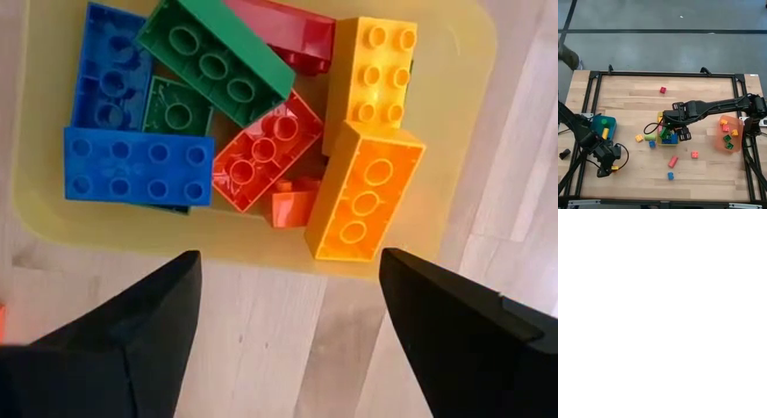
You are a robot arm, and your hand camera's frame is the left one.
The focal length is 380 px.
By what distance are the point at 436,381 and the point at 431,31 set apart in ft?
0.697

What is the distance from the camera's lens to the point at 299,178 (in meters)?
0.207

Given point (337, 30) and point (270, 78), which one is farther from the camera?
point (337, 30)

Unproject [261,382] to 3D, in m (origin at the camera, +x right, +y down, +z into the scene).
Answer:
(-0.012, 0.118, 0.254)

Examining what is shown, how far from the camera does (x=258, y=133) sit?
0.194 meters

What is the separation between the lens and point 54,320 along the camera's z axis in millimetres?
211

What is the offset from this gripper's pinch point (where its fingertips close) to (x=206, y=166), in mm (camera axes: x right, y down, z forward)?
(-35, -38, 58)

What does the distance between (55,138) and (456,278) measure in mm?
196

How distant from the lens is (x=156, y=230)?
0.704ft

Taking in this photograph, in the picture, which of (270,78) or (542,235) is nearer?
(270,78)

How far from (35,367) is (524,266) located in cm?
32.4

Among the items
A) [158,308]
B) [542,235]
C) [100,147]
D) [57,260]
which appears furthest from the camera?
[542,235]

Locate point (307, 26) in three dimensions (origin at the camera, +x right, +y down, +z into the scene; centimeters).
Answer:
(1.3, -8.6, 17.9)

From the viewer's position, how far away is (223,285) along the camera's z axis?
0.763 feet

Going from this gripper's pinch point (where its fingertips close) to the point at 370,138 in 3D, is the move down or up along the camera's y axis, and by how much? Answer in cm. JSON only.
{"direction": "up", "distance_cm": 4.7}

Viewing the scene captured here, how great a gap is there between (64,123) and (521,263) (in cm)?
31.6

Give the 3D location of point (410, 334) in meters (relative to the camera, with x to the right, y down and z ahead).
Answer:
(0.031, 0.031, 0.093)

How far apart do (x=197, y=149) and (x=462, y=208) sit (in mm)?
188

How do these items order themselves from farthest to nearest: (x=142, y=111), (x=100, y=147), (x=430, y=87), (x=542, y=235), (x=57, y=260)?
1. (x=542, y=235)
2. (x=430, y=87)
3. (x=57, y=260)
4. (x=142, y=111)
5. (x=100, y=147)

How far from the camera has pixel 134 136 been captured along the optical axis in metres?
0.158

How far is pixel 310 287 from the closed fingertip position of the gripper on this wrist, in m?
0.143

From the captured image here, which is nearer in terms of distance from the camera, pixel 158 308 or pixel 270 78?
pixel 158 308

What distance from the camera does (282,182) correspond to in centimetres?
19.7

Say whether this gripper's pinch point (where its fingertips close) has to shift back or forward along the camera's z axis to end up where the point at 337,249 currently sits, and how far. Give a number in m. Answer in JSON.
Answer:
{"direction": "forward", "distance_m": 0.074}

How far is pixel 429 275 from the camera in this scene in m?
0.087

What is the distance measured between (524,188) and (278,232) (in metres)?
0.176

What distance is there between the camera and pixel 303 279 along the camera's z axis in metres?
0.245
